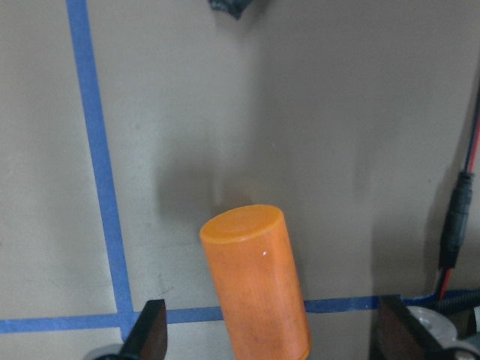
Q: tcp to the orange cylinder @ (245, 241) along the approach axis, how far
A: Estimated 0.4 in.
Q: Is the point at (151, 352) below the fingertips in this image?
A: Yes.
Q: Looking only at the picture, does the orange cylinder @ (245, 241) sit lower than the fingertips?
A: No.
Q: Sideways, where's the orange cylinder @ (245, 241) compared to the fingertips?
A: 0.4 in left or so.
